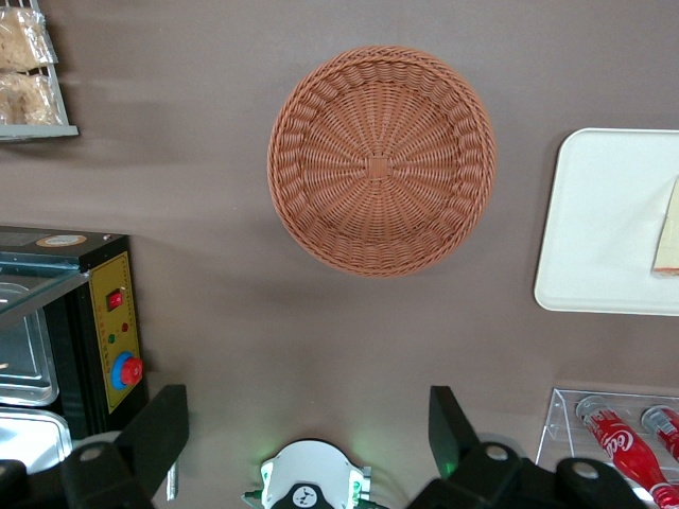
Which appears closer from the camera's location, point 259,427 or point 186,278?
point 186,278

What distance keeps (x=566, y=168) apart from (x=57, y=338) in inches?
28.87

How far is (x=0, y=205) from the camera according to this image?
640mm

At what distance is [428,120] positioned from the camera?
1.795 feet

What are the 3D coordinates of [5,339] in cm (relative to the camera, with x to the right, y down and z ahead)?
(-49.0, 11.6, 59.7)

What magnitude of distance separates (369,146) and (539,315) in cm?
36.9

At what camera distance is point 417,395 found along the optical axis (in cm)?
69.8

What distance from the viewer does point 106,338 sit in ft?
1.935

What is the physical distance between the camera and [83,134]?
596 millimetres

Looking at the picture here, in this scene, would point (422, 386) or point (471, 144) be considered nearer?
point (471, 144)

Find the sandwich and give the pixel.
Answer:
[668,234]

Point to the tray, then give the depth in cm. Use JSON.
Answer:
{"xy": [605, 212], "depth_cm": 57.9}

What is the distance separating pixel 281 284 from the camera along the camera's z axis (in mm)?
651

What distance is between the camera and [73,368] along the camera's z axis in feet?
1.856

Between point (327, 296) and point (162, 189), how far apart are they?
0.297m

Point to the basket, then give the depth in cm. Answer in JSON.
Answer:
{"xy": [382, 159], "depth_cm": 56.9}

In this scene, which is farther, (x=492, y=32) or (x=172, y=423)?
(x=492, y=32)

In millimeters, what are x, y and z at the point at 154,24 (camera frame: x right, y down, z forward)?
(-251, -314, 545)

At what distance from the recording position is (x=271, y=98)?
563mm

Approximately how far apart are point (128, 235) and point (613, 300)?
0.752 m
